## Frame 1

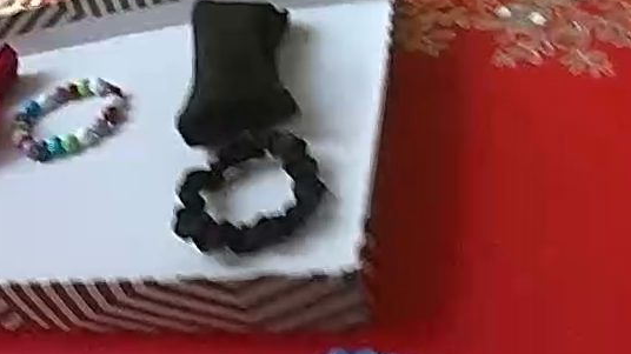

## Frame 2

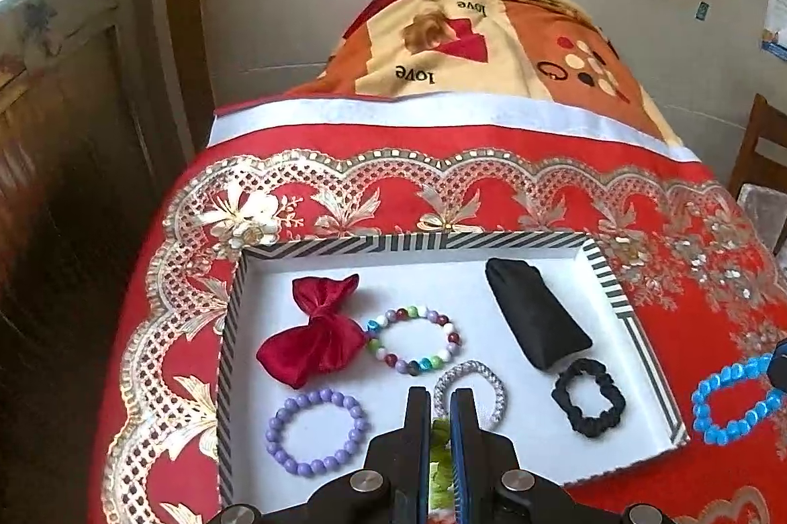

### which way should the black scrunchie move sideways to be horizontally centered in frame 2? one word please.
left

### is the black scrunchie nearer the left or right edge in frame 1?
left

